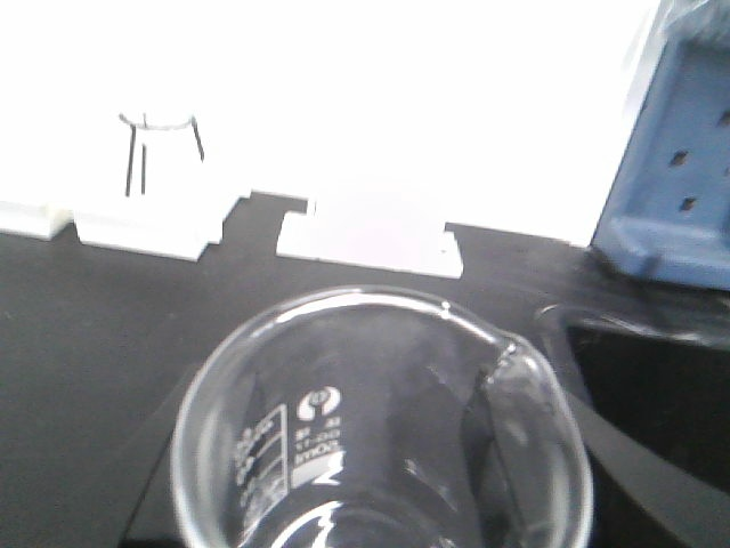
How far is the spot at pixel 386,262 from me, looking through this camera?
By my estimate, the spot at pixel 386,262 is 657 mm from the camera.
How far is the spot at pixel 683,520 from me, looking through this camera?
By my estimate, the spot at pixel 683,520 is 70 mm from the camera.
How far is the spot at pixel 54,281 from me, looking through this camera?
By my estimate, the spot at pixel 54,281 is 552 mm from the camera.
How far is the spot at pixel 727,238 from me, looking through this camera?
By my estimate, the spot at pixel 727,238 is 732 mm from the camera.
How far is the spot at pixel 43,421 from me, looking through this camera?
By my estimate, the spot at pixel 43,421 is 405 mm from the camera.
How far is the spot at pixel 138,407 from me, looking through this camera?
By my estimate, the spot at pixel 138,407 is 429 mm from the camera.
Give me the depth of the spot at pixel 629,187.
Seen from the camera, the spot at pixel 629,187 lies at a depth of 725 mm.
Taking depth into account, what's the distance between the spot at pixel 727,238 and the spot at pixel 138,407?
Between the spot at pixel 727,238 and the spot at pixel 138,407, the distance is 717 mm.
